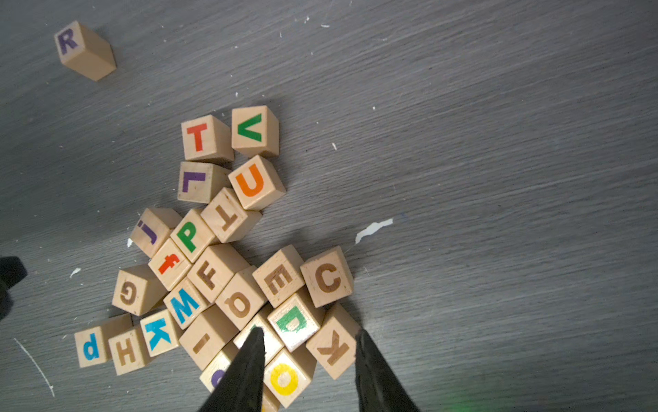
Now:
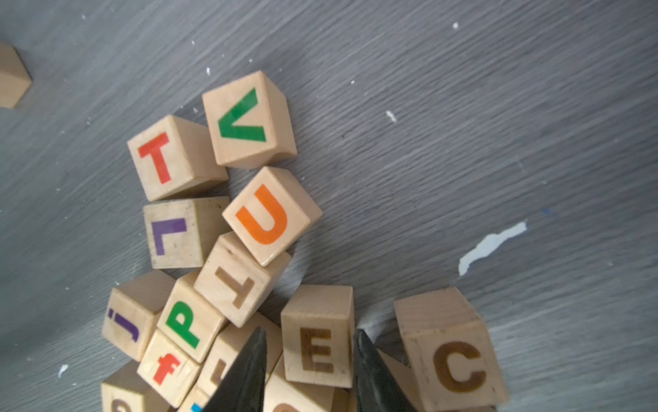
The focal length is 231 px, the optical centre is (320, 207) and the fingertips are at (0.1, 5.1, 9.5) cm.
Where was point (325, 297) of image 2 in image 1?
[276, 238]
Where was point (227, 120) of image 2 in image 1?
[243, 126]
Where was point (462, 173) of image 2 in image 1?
[365, 185]
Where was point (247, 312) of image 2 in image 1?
[229, 234]
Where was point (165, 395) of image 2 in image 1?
[163, 281]
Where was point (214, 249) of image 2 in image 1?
[218, 194]
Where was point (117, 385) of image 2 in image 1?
[131, 272]
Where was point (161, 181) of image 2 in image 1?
[196, 149]
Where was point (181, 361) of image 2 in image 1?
[180, 259]
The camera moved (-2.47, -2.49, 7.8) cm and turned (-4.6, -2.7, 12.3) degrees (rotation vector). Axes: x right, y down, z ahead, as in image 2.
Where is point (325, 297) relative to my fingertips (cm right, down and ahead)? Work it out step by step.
In image 1: (276, 238)
Lens distortion: small
With the camera's turn undone = (276, 238) rotated by (4.6, 2.7, -12.3) degrees = (293, 227)
Parallax in y = 227 - 297 = -70 px
Pixels from centre = 227 - 207 = 20 px
Depth = (focal length * move down - pixels from centre * move ahead) / parallax = (231 * (-2.49) - 20 * 7.8) / (-70) = (-575.19 - 156) / (-70) = -731.19 / (-70) = 10.4 cm
Right of the camera ≈ 0.2 cm
Down from the camera ≈ 3.8 cm
Offset = (right, down, depth) - fingertips = (0.2, 3.8, 10.4) - (0.1, 5.1, 9.5) = (0.1, -1.3, 0.9) cm
Between the fingers? maybe
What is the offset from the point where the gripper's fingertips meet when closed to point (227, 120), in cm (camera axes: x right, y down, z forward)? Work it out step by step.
In image 1: (243, 126)
Lens distortion: small
With the camera's turn undone = (243, 126) rotated by (4.6, 2.7, -12.3) degrees = (235, 124)
Parallax in x = 235 - 227 = 8 px, too small to triangulate
Depth ≈ 9.6 cm
Right of the camera ≈ -3.9 cm
Down from the camera ≈ -3.3 cm
Offset = (right, down, depth) - fingertips = (-3.9, -3.3, 9.6) - (0.1, 5.1, 9.5) = (-4.0, -8.4, 0.1) cm
Between the fingers? no
